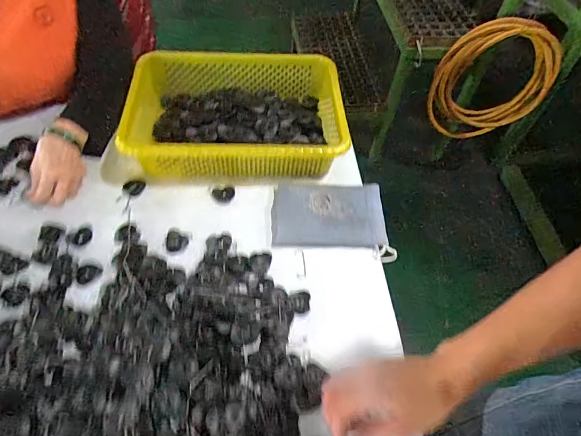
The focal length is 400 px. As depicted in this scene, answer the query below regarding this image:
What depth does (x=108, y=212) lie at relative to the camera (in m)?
0.604

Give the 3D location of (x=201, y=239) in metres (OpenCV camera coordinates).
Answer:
(-0.132, 0.032, 0.589)

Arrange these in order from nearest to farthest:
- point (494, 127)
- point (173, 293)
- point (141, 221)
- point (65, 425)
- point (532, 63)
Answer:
point (65, 425)
point (173, 293)
point (141, 221)
point (532, 63)
point (494, 127)

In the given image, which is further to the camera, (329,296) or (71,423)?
(329,296)

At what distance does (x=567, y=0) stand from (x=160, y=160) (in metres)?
1.324

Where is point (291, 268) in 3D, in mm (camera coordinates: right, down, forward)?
(1, 73, 576)

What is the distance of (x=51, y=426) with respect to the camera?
0.424 m

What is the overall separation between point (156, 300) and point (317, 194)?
0.931ft

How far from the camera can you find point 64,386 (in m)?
0.451

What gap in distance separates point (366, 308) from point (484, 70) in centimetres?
101.9

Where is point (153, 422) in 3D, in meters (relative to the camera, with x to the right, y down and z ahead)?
(-0.144, 0.215, 0.417)

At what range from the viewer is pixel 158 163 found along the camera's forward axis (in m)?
0.609

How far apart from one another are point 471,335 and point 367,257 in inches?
9.78

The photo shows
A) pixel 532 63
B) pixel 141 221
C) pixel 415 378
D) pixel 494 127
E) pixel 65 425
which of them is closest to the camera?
pixel 415 378

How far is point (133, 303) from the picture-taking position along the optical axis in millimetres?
517

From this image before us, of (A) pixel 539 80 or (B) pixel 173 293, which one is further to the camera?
(A) pixel 539 80

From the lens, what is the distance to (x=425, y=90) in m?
1.318

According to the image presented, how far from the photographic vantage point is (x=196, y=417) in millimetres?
427

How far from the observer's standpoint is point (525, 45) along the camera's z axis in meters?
1.151

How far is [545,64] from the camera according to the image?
1.204 metres

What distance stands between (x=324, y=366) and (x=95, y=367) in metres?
0.274

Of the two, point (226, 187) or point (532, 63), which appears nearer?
point (226, 187)

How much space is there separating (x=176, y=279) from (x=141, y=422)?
18.4 centimetres
